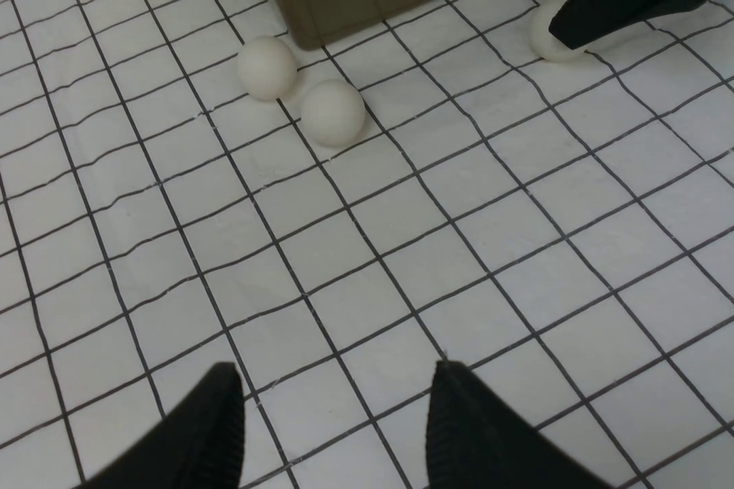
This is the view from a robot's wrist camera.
the table tennis ball located at (332, 106) - width - 40 mm
